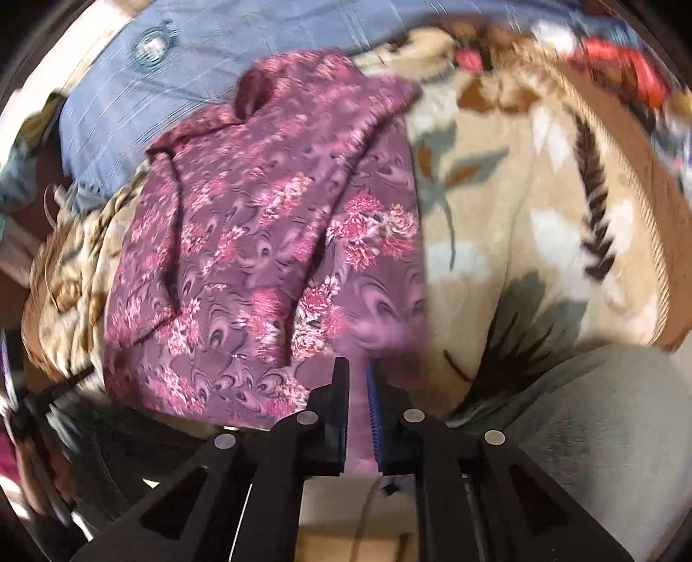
### quick q: the spot at <293, 451> under 4 cm from the cam? Return JSON.
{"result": false}

### Tell which is farther away: the spot at <169, 219> or the spot at <477, 180>. Return JSON.
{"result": "spot at <169, 219>"}

### Is the separation between the spot at <438, 161> and the camera under 30 cm? Return JSON.
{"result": true}

### What's the depth of the spot at <517, 314> in this frame? (Unit: centimetres) Return JSON.
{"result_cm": 16}

### What's the spatial distance between the spot at <506, 212> and the spot at <517, 314>? (Unit: centimetres) Return JSON.
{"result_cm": 8}

### please estimate depth for the spot at <518, 350>
(Unit: centimetres) Return JSON.
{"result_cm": 16}

### Find the distance between the spot at <518, 350> and the spot at <169, 219>. (Unit: centimetres) Return JSON.
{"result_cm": 39}

